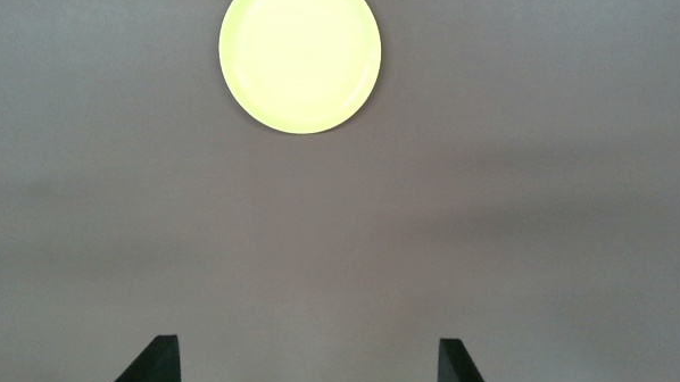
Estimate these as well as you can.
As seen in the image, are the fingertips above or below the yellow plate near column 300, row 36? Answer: Below.
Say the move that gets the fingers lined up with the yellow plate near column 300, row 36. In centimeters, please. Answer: 3.5 cm to the left; 19.5 cm up.
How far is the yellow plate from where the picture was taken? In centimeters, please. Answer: About 51.0 cm.
